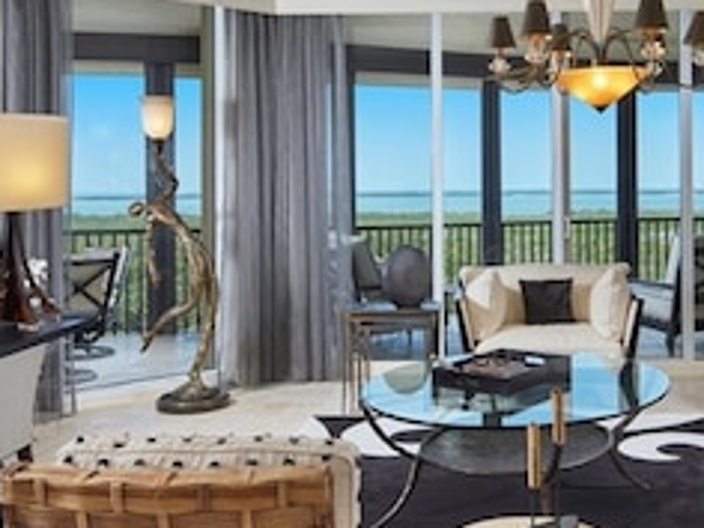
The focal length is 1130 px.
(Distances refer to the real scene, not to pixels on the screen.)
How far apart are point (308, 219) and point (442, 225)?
1.01 m

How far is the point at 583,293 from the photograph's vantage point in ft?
22.4

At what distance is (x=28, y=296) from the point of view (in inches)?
175

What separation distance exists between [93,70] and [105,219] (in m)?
1.33

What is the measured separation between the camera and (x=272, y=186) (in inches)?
310

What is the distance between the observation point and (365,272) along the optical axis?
7812mm

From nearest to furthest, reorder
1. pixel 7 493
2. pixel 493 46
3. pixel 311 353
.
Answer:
pixel 7 493 → pixel 493 46 → pixel 311 353

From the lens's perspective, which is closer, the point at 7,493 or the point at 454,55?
the point at 7,493

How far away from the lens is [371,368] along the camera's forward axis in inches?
310

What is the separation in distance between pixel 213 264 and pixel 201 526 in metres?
5.82

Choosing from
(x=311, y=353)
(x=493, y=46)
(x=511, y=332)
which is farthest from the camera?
(x=311, y=353)

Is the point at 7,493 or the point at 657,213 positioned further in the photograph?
the point at 657,213

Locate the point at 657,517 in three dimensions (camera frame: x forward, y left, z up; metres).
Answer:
(4.16, -1.17, -0.97)

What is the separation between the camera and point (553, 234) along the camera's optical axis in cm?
808

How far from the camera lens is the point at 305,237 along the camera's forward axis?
25.8 ft

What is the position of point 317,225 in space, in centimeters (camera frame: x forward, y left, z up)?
(785, 21, 26)

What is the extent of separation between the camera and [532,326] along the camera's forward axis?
262 inches

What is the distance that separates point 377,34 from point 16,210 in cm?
455

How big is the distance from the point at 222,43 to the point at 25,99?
1573 mm

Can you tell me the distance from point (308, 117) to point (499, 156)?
4.74 ft

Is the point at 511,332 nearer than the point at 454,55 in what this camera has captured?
Yes

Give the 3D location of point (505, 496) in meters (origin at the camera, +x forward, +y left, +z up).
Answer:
(4.55, -0.63, -0.96)

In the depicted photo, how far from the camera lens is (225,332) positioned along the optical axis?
25.6 ft
